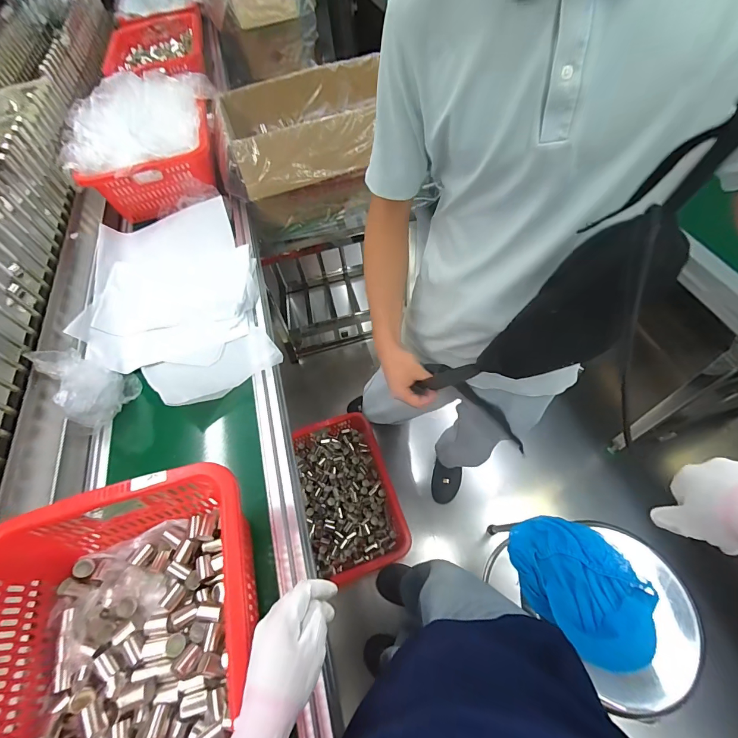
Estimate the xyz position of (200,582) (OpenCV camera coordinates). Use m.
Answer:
(-0.258, 0.326, 0.568)

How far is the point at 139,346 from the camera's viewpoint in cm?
87.0

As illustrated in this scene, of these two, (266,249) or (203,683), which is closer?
(203,683)

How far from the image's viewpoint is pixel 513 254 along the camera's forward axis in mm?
531

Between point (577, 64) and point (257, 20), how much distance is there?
1.941 metres

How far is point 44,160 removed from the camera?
101.0 cm

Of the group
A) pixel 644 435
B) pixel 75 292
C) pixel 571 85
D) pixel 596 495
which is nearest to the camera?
pixel 571 85

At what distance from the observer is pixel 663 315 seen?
2115 mm

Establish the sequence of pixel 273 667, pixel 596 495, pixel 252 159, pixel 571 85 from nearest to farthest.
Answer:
pixel 273 667 → pixel 571 85 → pixel 252 159 → pixel 596 495

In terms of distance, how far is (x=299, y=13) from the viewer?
1700 millimetres

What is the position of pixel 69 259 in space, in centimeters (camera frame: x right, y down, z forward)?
(-79.3, -29.0, 98.2)

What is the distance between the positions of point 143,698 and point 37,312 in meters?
0.824

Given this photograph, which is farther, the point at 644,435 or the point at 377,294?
the point at 644,435

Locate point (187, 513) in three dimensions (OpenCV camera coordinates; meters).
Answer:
(-0.296, 0.236, 0.605)

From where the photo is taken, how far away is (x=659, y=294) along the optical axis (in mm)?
2079

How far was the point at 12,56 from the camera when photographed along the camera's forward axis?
155.2 centimetres

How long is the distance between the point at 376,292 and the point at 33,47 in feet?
7.709

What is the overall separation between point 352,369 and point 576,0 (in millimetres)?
1617

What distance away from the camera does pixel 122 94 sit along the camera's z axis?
40.64 inches

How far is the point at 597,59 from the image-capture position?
0.365m

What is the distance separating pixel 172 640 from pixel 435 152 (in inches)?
30.53

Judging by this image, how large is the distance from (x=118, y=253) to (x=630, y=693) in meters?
1.443

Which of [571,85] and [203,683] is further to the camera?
[203,683]
